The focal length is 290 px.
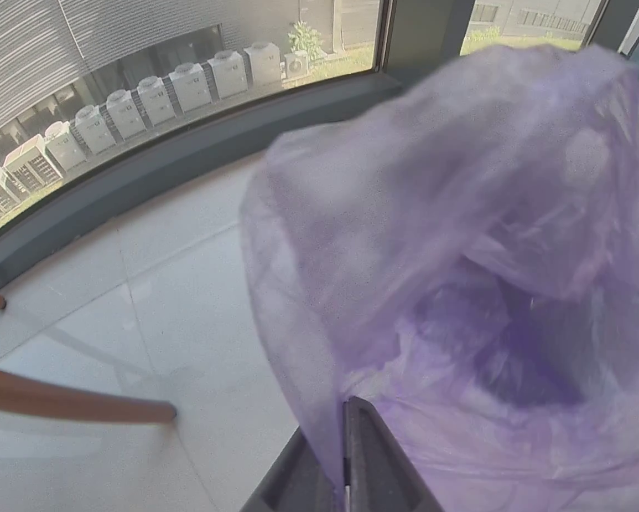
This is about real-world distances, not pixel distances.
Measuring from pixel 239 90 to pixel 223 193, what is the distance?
21.5 centimetres

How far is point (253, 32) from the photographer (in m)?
0.43

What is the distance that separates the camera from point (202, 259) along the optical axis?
40.8cm

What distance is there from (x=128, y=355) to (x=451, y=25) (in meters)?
0.73

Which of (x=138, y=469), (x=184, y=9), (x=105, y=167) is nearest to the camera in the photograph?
(x=138, y=469)

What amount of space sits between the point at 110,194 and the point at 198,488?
45.3 centimetres

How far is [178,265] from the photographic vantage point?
0.40 metres

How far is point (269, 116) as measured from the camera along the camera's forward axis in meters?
0.51

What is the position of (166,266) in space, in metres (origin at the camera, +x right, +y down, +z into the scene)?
(-0.228, 0.015, 0.401)

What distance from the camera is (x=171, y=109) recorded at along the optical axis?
18.24 inches

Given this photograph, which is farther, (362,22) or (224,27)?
(362,22)

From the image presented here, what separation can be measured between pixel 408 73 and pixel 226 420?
2.235 feet

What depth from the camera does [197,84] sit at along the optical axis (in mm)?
455

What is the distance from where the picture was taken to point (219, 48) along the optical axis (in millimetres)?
424

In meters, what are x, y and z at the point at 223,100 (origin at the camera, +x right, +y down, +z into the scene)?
(-0.187, -0.299, 0.503)

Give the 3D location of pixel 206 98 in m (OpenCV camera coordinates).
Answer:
(-0.215, -0.294, 0.483)

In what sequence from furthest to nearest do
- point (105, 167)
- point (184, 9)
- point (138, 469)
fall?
point (105, 167) → point (184, 9) → point (138, 469)

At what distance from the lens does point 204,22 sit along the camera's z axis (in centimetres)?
37.6

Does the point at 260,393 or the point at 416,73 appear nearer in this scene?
the point at 260,393

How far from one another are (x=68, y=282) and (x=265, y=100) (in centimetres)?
49.1

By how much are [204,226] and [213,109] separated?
24.8cm

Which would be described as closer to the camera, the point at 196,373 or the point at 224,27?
the point at 196,373

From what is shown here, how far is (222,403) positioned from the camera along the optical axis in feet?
1.01
